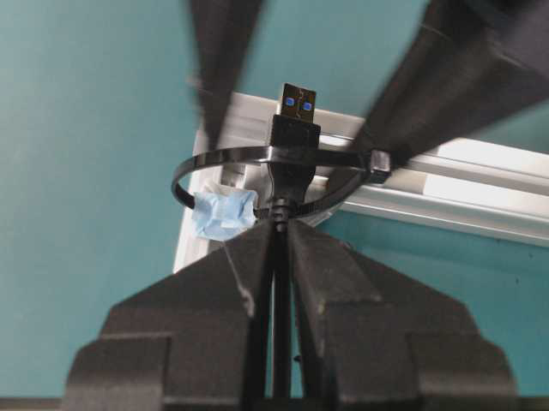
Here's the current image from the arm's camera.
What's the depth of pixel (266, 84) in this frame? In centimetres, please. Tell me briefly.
The distance from the camera to pixel (266, 84) is 22.9 centimetres.
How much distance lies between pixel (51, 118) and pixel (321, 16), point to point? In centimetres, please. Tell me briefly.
The real-world distance between pixel (51, 118) and pixel (321, 16) is approximately 12.2 centimetres.
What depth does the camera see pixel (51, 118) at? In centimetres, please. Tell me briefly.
In camera coordinates, pixel (51, 118) has a depth of 21.1 centimetres.
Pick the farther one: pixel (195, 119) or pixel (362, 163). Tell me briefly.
Between pixel (195, 119) and pixel (362, 163), the one lying at greater depth is pixel (195, 119).
